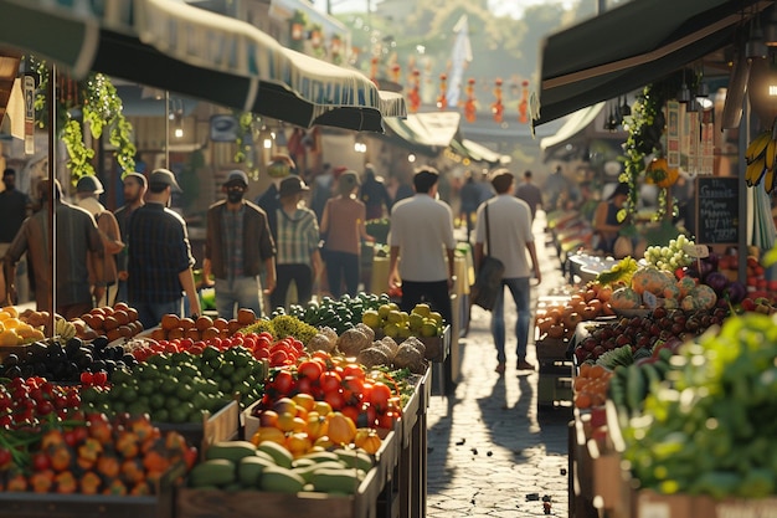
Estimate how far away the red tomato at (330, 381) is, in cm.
716.4
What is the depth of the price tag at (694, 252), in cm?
1203.9
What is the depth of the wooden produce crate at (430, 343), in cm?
1048.4
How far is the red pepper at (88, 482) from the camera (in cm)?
514.1
